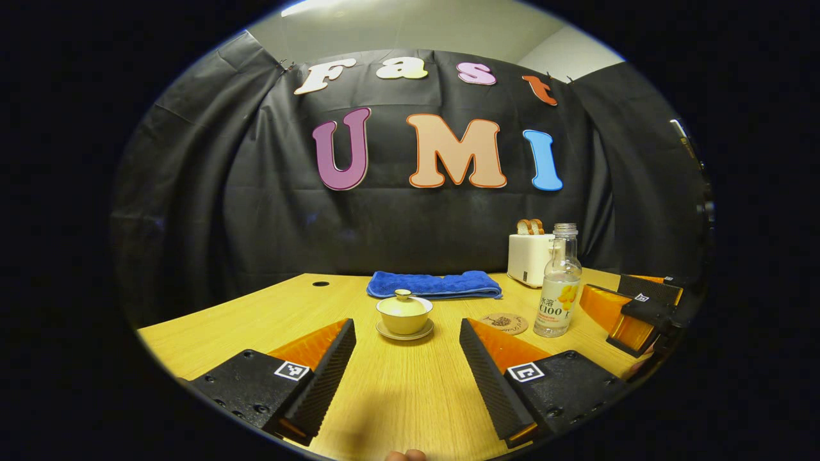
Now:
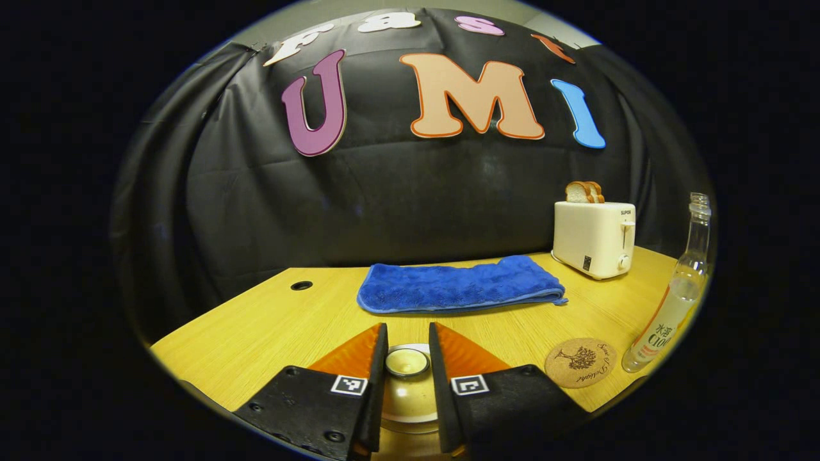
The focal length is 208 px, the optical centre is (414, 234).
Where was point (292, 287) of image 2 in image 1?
[313, 284]
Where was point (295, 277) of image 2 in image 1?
[314, 278]
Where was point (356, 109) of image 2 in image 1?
[373, 159]
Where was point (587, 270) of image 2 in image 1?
[525, 281]
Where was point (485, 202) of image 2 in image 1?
[456, 233]
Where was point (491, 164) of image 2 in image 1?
[463, 206]
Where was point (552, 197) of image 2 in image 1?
[508, 230]
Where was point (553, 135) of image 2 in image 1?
[515, 182]
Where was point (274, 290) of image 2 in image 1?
[298, 285]
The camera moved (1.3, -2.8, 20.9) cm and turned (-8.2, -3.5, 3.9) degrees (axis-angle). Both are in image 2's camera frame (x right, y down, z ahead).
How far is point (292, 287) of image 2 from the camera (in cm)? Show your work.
Match in image 1: (313, 284)
Lens distortion: too large to triangulate
Depth: about 41.0 cm
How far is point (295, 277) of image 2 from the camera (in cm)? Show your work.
Match in image 1: (314, 278)
Lens distortion: too large to triangulate
Depth: about 47.9 cm
